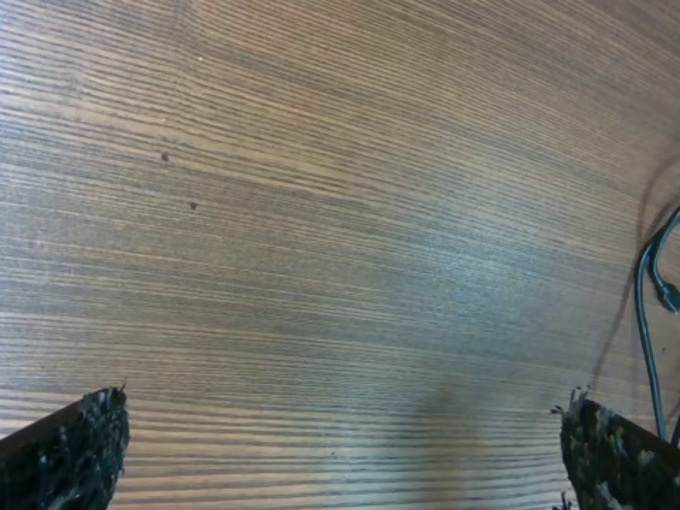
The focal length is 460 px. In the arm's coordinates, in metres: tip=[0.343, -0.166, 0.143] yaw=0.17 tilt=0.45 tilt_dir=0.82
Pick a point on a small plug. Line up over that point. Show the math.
Small plug: at (670, 298)
Where the gripper would land: (242, 267)
Offset right in the picture ≈ 0.329 m
Offset up in the picture ≈ -0.047 m
Picture right, in the arm's axes = (cos(yaw), sin(yaw)) = (cos(0.17), sin(0.17)) = (0.986, 0.169)
Picture up, in the arm's axes = (-sin(yaw), cos(yaw)) = (-0.169, 0.986)
Move = offset right * picture right + offset up * picture up = 0.329 * (0.986, 0.169) + (-0.047) * (-0.169, 0.986) = (0.332, 0.009) m
New position = tip + move = (0.343, -0.166) + (0.332, 0.009) = (0.675, -0.157) m
Length of the move = sqrt(0.332^2 + 0.009^2) = 0.332 m
Lined up to begin with (within 0.02 m)? 0.332 >= 0.02, so no
